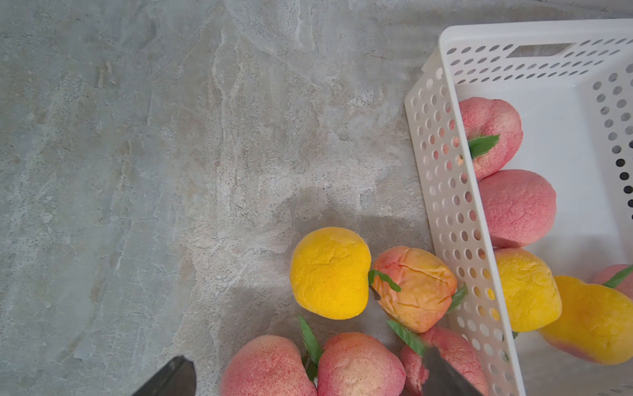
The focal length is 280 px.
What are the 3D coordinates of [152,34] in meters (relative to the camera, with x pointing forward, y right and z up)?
(0.281, -0.163, 0.151)

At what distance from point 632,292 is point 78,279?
48.5 cm

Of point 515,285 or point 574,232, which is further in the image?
point 574,232

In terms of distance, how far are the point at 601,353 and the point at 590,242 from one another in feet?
0.429

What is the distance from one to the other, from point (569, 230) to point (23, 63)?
0.567 metres

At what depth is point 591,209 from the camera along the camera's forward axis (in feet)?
1.060

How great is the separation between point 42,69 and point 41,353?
0.232 metres

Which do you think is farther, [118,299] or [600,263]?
[600,263]

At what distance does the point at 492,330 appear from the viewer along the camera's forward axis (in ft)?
0.725

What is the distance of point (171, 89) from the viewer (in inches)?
10.82

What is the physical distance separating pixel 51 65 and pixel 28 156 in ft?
0.272

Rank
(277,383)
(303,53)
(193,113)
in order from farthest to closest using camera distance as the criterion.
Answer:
(303,53), (193,113), (277,383)

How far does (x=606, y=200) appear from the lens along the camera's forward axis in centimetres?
32.8

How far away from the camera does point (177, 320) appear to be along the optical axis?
0.790 ft

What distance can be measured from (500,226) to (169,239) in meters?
0.292

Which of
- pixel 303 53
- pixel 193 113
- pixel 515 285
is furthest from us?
pixel 303 53

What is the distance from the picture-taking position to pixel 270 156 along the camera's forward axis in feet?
0.917

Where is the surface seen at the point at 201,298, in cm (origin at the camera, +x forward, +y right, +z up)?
(24.7, -10.2, -8.3)

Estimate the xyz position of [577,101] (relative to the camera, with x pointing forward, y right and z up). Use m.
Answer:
(0.342, 0.308, 0.106)

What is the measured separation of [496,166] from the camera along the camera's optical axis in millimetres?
256

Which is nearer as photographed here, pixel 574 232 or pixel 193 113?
pixel 193 113

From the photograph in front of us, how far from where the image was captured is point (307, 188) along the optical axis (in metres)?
0.280

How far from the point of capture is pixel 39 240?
23.3 cm
